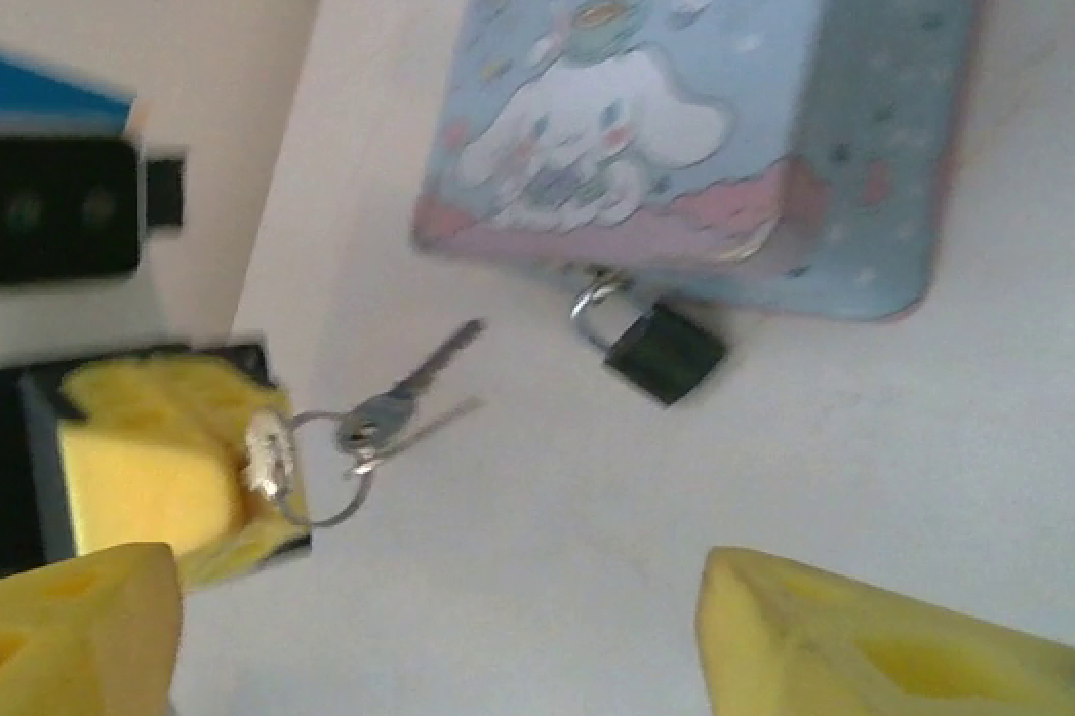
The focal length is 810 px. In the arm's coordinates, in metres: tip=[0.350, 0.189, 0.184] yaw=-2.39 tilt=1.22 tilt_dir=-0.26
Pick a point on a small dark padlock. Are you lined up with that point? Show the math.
Small dark padlock: at (663, 347)
Spot straight below the gripper: (1068, 639)
Gap right in the image ≈ -0.084 m
Gap up in the image ≈ 0.093 m
Image right, in the arm's axes = (cos(yaw), sin(yaw)) = (cos(-2.39), sin(-2.39)) = (-0.731, -0.683)
Image up, in the arm's axes = (-sin(yaw), cos(yaw)) = (0.683, -0.731)
Move = gap right * image right + gap up * image up = -0.084 * (-0.731, -0.683) + 0.093 * (0.683, -0.731) = (0.125, -0.011) m
New position = tip + move = (0.350, 0.189) + (0.125, -0.011) = (0.475, 0.178) m
Length of the move = sqrt(0.125^2 + (-0.011)^2) = 0.125 m
Lined up (within 0.02 m)? 0.125 >= 0.02, so no
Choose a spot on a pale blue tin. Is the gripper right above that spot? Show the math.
Pale blue tin: at (700, 91)
Spot straight below the gripper: (1068, 639)
Gap right in the image ≈ -0.018 m
Gap up in the image ≈ 0.133 m
Image right, in the arm's axes = (cos(yaw), sin(yaw)) = (cos(-2.39), sin(-2.39)) = (-0.731, -0.683)
Image up, in the arm's axes = (-sin(yaw), cos(yaw)) = (0.683, -0.731)
Move = gap right * image right + gap up * image up = -0.018 * (-0.731, -0.683) + 0.133 * (0.683, -0.731) = (0.104, -0.085) m
New position = tip + move = (0.350, 0.189) + (0.104, -0.085) = (0.454, 0.104) m
Length of the move = sqrt(0.104^2 + (-0.085)^2) = 0.134 m
Lined up (within 0.02 m)? 0.134 >= 0.02, so no
